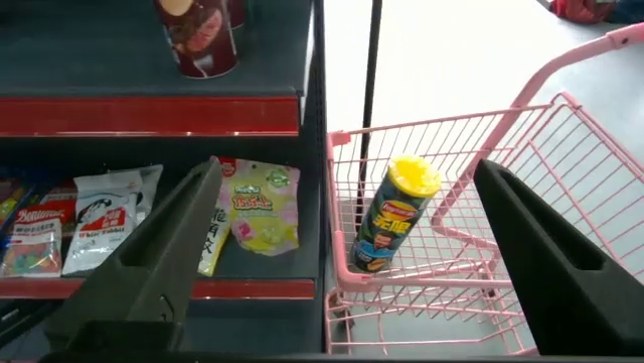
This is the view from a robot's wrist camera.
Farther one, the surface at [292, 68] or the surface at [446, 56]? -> The surface at [446, 56]
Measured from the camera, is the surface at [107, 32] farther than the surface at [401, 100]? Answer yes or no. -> No
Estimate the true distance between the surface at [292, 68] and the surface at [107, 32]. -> Roughly 29.7 cm
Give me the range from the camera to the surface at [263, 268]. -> Roughly 66.1 cm
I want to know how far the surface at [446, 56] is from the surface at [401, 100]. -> Roughly 62.8 cm
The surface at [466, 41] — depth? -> Roughly 251.5 cm
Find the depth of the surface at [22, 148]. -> Roughly 80.0 cm
